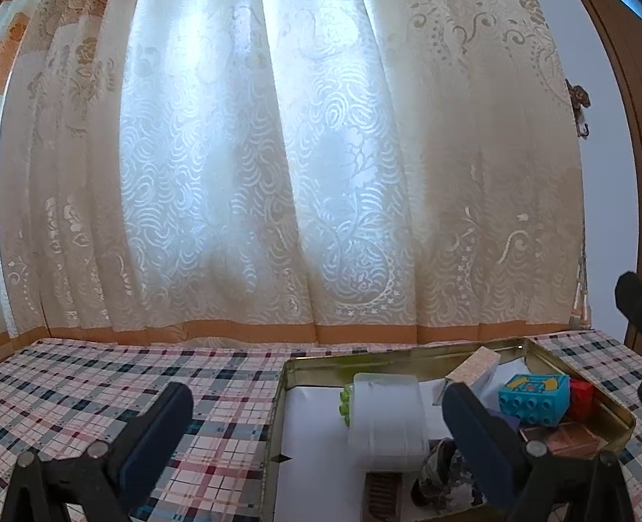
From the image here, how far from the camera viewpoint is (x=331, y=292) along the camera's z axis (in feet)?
1.37

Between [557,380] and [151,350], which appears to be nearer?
[557,380]

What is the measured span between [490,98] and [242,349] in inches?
20.47

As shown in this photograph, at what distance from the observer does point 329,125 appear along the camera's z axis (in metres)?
0.36

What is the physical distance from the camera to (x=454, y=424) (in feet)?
0.27

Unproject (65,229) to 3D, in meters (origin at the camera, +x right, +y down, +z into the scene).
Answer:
(-0.470, -0.077, 0.405)

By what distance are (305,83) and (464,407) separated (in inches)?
15.91

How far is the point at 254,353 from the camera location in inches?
15.98

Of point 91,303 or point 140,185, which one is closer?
point 140,185

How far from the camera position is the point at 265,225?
0.39 metres

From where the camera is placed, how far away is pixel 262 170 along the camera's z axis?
14.52 inches

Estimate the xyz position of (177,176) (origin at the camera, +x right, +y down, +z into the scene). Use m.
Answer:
(-0.220, -0.137, 0.416)

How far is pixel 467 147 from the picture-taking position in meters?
0.36

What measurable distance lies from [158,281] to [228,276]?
11.8cm

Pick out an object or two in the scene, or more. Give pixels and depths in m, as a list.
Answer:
- pale curtain (276,185): 0.374 m

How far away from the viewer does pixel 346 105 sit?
351mm

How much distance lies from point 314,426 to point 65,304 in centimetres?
54.7

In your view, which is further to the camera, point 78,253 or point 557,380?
point 78,253
